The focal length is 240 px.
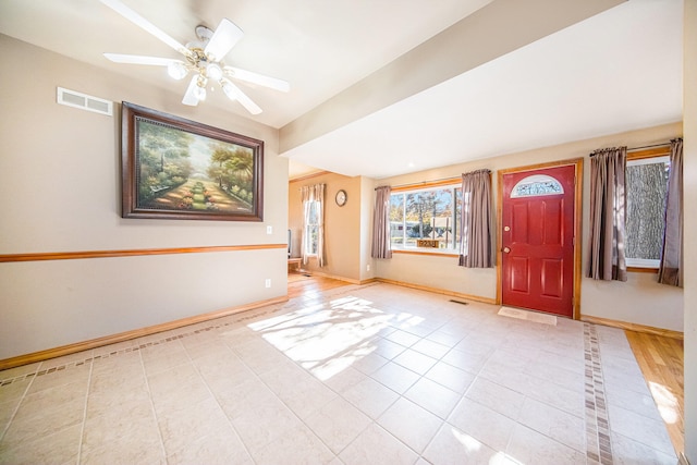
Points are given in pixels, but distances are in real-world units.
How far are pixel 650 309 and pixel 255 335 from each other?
14.5 feet

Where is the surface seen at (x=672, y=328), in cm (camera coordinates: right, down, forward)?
(350, 104, 256)

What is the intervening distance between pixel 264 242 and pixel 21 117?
2.40 m

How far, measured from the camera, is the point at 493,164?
12.4 feet

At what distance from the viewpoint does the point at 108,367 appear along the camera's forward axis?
1938mm

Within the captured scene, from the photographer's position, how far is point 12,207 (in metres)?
1.94

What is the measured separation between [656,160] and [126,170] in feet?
18.9

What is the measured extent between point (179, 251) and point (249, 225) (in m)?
0.89

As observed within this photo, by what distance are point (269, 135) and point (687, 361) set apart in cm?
419

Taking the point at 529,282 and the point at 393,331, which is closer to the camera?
the point at 393,331

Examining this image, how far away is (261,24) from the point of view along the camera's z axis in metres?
1.76

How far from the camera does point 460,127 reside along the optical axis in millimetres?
2732

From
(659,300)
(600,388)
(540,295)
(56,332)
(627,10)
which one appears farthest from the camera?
(540,295)

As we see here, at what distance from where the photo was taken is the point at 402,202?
16.7 ft

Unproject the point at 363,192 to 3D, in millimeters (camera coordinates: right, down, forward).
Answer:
(316, -867, 5105)

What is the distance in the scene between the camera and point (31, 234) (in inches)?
79.2

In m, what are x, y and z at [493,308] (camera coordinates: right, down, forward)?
(2.16, 1.13, 3.52)

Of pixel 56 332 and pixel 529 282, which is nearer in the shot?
pixel 56 332

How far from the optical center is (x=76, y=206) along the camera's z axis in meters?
2.19

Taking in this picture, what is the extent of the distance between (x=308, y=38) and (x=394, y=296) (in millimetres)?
3610

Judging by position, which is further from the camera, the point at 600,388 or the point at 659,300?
the point at 659,300

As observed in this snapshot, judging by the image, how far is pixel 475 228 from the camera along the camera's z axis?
3820 millimetres

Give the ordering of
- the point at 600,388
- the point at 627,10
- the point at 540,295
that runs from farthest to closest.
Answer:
the point at 540,295
the point at 600,388
the point at 627,10
